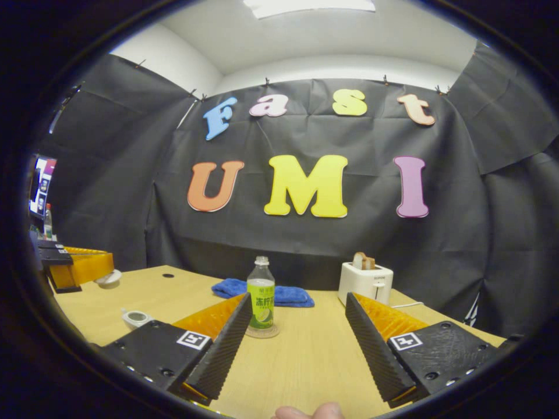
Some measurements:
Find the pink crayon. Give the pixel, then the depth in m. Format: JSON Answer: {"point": null, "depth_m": null}
white toaster visible? Format: JSON Answer: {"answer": true}
Give the pixel coordinates of a folded blue towel. Format: JSON Answer: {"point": [283, 294]}
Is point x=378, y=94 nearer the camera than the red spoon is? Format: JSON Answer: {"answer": null}
